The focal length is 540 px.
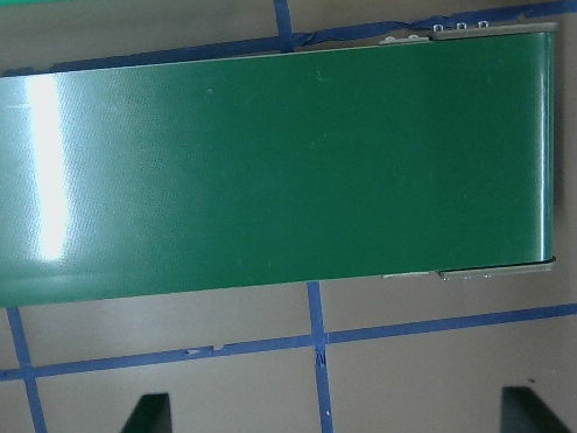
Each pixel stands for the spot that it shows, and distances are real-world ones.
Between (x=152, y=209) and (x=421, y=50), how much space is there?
0.657 ft

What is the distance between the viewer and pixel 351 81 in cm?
34.0

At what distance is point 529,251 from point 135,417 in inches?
12.05

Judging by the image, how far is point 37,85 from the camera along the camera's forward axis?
34.1 cm

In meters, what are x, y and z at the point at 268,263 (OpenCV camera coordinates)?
(-0.013, 0.031, 0.365)

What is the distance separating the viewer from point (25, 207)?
0.358 metres

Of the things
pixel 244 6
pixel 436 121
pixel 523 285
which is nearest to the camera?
pixel 436 121

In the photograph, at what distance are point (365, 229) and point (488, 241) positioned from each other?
0.273ft

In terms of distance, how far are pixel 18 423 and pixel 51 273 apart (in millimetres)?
188

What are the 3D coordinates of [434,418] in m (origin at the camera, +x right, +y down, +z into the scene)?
(0.126, 0.174, 0.470)

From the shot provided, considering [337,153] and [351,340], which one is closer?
[337,153]

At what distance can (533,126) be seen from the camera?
34.7 centimetres

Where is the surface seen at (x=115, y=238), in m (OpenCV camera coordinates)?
(-0.115, 0.015, 0.362)

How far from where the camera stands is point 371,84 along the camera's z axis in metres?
0.341

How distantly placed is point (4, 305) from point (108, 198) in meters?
0.105

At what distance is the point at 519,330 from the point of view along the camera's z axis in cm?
45.3

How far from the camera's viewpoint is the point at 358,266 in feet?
1.199

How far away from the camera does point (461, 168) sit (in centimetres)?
35.2

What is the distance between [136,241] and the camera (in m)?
0.362

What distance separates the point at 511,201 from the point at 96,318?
1.088ft

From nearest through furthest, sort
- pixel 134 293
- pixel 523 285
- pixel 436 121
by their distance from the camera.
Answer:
pixel 436 121
pixel 134 293
pixel 523 285

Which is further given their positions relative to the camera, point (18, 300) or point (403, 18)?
point (403, 18)

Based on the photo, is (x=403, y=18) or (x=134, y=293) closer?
(x=134, y=293)
